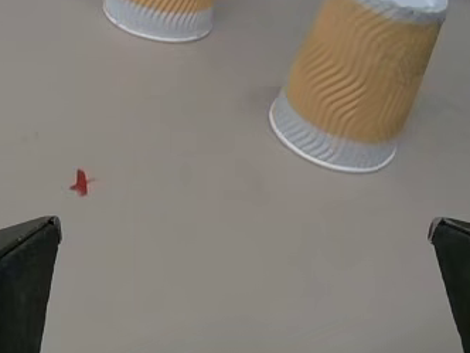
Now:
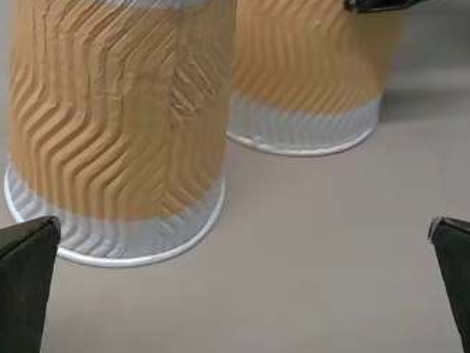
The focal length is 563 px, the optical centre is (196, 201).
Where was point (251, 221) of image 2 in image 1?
[94, 277]
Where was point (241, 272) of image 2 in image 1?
[85, 327]
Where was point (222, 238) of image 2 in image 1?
[68, 297]
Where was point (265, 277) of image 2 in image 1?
[107, 328]
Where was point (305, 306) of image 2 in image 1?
[142, 351]
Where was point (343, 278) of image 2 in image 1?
[177, 319]
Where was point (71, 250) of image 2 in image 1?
out of view
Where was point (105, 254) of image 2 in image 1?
out of view
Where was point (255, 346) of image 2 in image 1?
out of view
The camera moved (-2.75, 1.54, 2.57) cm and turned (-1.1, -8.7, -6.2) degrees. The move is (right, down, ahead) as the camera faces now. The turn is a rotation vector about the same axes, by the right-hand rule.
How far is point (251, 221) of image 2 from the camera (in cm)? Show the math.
Same point in image 1: (94, 277)
Lens distortion: small
Corrected for the turn = (94, 277) rotated by (1.1, 8.7, 6.2) degrees = (174, 258)
Shift in x = 174 − 251 = -77 px
Pixels from centre = 174 − 196 = -22 px
Depth = (focal length × move right − pixels from centre × move ahead) / shift = (563 × (-2.75) − (-22) × 2.57) / (-77) = (-1548.25 − (-56.54)) / (-77) = -1491.71 / (-77) = 19.4 cm
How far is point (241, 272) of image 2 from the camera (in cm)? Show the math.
Same point in image 1: (85, 327)
Lens distortion: small
Corrected for the turn = (85, 327) rotated by (1.1, 8.7, 6.2) degrees = (160, 305)
Shift in x = 160 − 241 = -81 px
Pixels from centre = 160 − 196 = -36 px
Depth = (focal length × move right − pixels from centre × move ahead) / shift = (563 × (-2.75) − (-36) × 2.57) / (-81) = (-1548.25 − (-92.52)) / (-81) = -1455.73 / (-81) = 18.0 cm
